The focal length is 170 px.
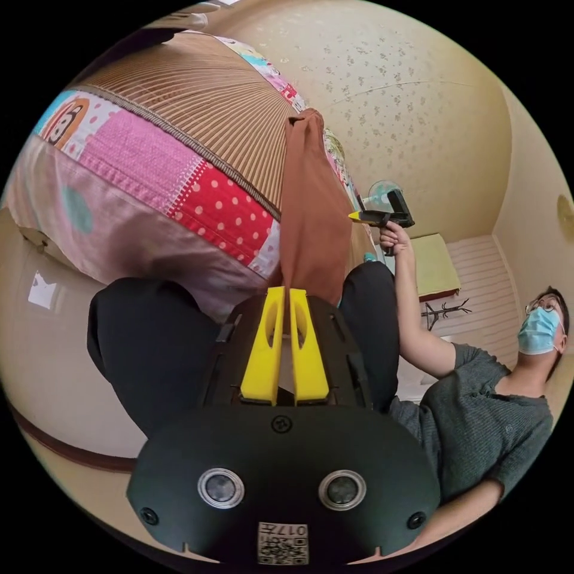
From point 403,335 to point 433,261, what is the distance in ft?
8.295

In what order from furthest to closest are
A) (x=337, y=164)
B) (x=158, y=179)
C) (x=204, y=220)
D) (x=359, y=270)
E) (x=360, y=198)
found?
(x=360, y=198)
(x=337, y=164)
(x=359, y=270)
(x=204, y=220)
(x=158, y=179)

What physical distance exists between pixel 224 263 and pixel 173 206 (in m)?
0.094

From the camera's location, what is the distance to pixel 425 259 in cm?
204.7

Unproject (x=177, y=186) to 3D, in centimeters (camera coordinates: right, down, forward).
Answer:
(-10.4, -9.9, 11.8)

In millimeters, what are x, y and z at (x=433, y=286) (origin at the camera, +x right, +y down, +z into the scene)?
(2080, -97, 1894)

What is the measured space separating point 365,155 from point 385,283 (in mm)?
1727

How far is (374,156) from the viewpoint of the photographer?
1.269 metres

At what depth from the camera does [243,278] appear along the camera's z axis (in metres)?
0.230

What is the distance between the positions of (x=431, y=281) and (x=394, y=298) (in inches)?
93.03

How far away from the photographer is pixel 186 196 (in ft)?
0.419

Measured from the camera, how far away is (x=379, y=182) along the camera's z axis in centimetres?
137.8

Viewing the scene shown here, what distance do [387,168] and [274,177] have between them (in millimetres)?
1968

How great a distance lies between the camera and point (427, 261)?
2.022 meters

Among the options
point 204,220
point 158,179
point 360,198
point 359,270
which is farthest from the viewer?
point 360,198

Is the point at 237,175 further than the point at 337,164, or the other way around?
the point at 337,164

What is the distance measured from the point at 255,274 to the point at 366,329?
0.971 feet

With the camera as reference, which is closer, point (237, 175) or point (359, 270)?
point (237, 175)

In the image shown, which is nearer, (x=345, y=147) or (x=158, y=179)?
(x=158, y=179)

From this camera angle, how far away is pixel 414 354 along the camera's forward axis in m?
0.347

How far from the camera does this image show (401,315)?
38.0 centimetres

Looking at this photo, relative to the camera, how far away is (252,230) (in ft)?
0.629

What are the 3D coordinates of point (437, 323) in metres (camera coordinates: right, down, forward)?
(2.217, 0.461, 1.900)
